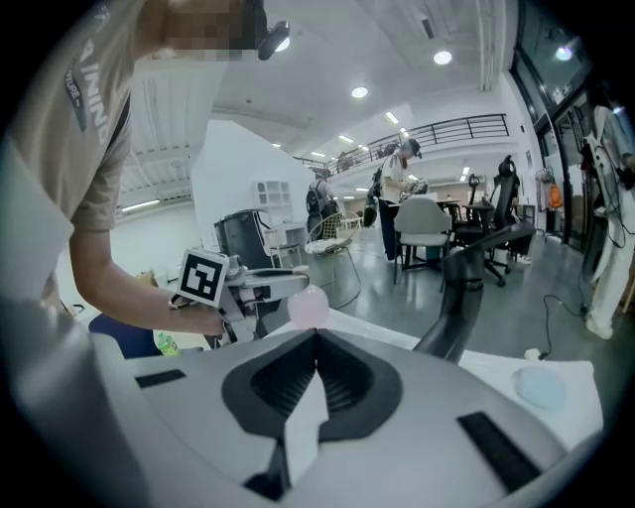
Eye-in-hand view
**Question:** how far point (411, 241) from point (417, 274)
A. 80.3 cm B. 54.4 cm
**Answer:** B

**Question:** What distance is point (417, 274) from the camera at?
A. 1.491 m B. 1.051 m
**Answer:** A

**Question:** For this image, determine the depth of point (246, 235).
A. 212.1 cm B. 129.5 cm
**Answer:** A

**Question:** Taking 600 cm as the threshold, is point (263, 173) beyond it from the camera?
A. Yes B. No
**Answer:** B

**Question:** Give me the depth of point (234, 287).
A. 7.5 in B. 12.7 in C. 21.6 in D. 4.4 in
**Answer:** A

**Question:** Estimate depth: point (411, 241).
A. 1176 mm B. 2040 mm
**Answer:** A

